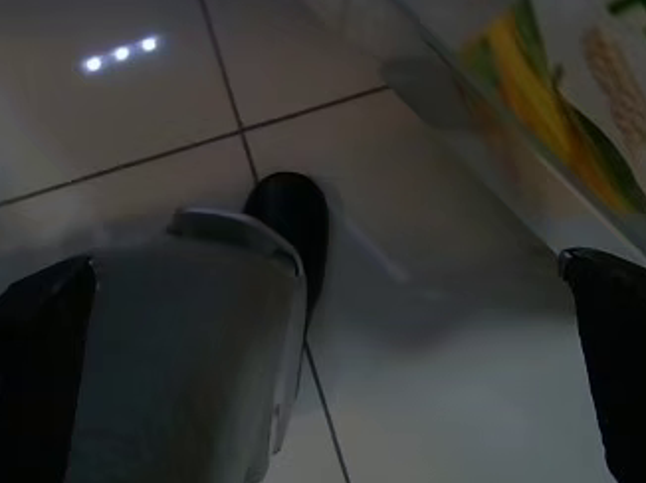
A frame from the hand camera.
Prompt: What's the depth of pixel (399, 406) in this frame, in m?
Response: 0.670 metres

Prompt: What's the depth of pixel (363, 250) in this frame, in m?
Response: 0.665 metres

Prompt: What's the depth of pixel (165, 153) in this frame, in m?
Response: 0.661 metres

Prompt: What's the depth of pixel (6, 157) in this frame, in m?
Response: 0.659 metres

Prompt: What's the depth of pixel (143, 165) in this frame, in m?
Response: 0.661 metres

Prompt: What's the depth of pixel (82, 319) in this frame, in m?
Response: 0.112 metres

